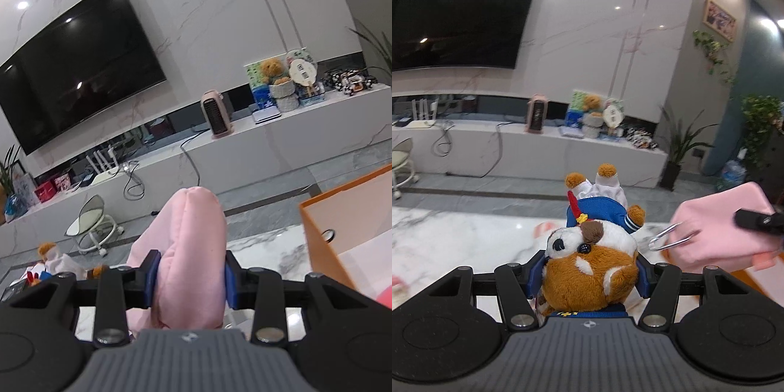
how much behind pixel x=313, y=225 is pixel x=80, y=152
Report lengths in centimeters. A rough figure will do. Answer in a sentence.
The depth of pixel x=80, y=152 exceeds that of pixel x=313, y=225 by 153 cm.
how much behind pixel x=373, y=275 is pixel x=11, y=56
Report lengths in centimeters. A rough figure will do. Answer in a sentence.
The depth of pixel x=11, y=56 exceeds that of pixel x=373, y=275 by 108 cm.
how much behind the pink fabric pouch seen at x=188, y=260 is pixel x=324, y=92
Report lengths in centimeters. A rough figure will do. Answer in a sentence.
The depth of pixel x=324, y=92 exceeds that of the pink fabric pouch seen at x=188, y=260 by 117 cm.
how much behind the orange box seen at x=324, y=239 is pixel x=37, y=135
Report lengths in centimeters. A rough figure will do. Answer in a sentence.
The depth of pixel x=37, y=135 exceeds that of the orange box seen at x=324, y=239 by 141 cm.
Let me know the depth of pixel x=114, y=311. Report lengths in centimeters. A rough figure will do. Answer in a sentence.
Along the camera's viewing axis, pixel x=114, y=311 is 7 cm out.
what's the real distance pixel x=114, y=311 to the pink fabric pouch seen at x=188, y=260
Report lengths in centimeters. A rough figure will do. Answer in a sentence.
From pixel x=114, y=311 to the pink fabric pouch seen at x=188, y=260 it is 5 cm.
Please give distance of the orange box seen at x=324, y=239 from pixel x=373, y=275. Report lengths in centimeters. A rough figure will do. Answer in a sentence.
The real-world distance between the orange box seen at x=324, y=239 and pixel x=373, y=275 is approximately 14 cm.
